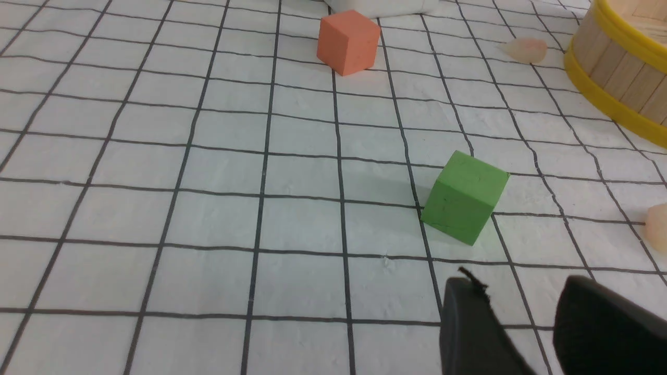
1. Measure the width of the green cube from the image. I need it in centimetres. Answer in JSON.
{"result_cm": 3.6}
2. How far back from the lens is the green cube? I need it in centimetres. Answer in JSON.
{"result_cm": 26.5}
